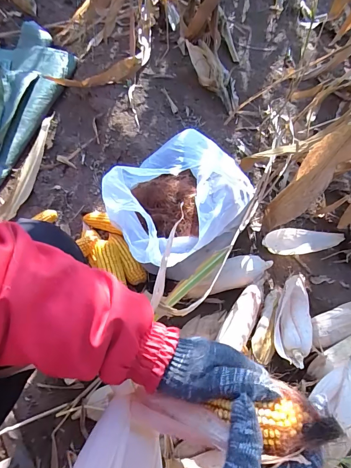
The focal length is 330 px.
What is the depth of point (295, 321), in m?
0.637
